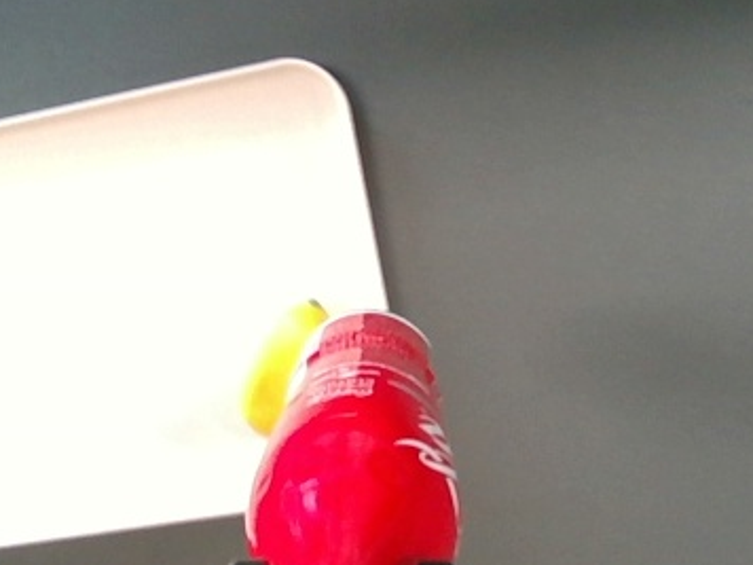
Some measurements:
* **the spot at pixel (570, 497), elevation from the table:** 0 millimetres
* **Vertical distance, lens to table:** 480 millimetres
